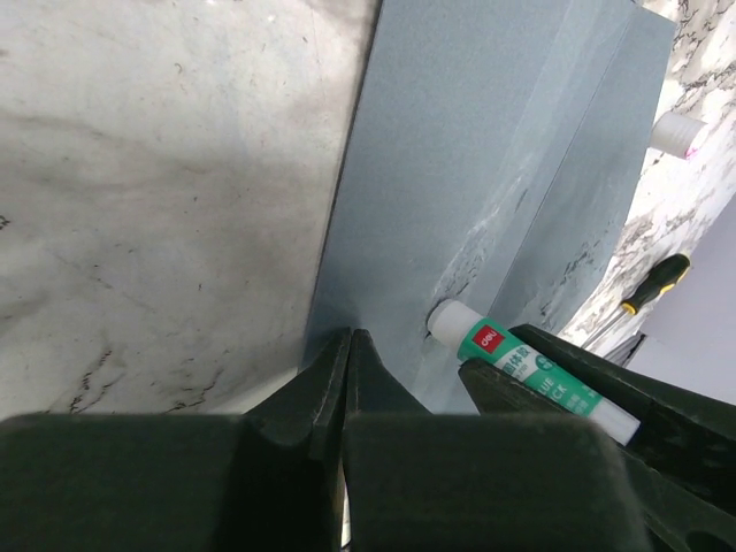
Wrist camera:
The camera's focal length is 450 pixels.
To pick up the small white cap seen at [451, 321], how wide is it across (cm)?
1.6 cm
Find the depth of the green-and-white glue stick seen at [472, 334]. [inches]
6.5 in
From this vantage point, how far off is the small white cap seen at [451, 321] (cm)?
17.3 cm
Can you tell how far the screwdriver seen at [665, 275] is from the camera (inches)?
17.6 in
